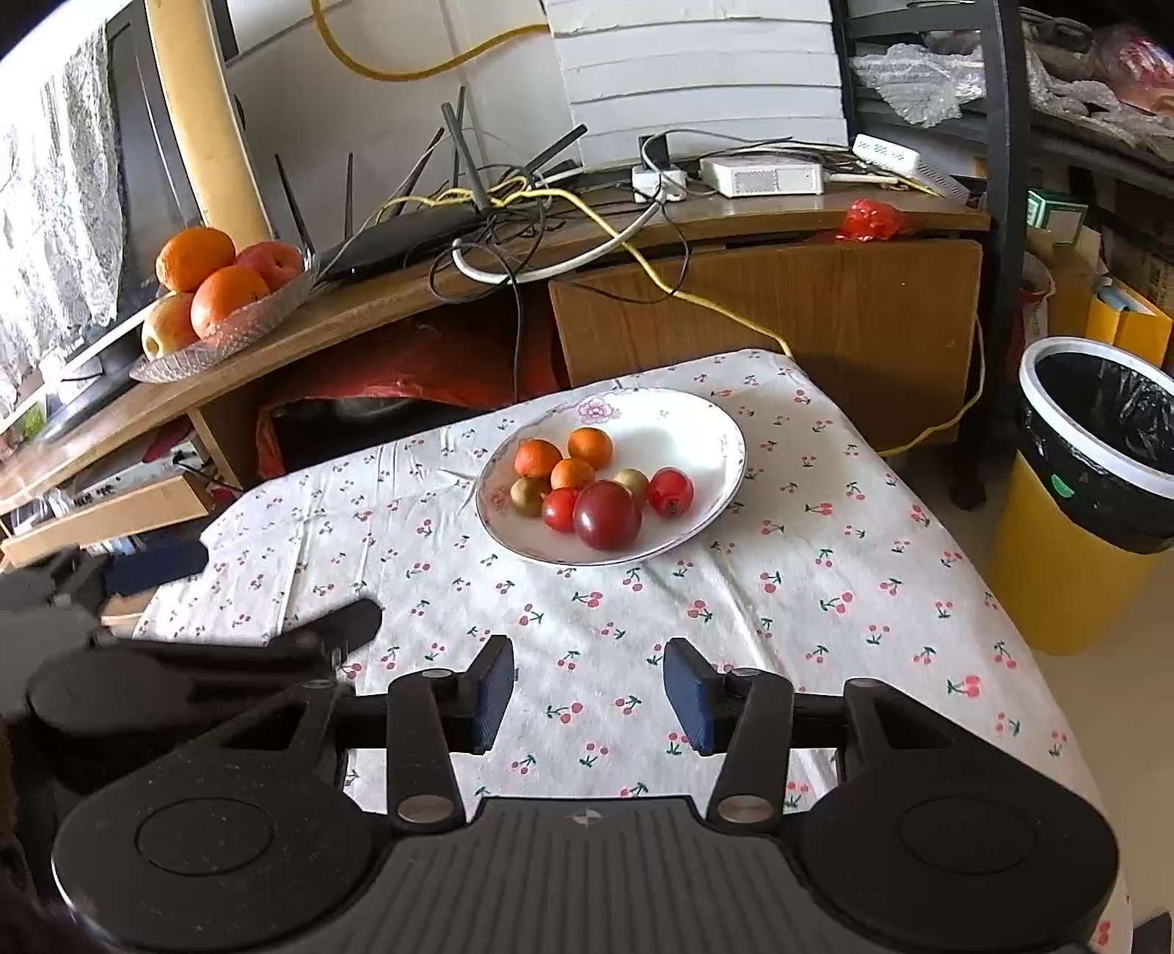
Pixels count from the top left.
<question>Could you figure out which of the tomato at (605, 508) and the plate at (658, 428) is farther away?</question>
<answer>plate</answer>
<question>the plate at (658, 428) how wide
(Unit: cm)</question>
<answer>18.1</answer>
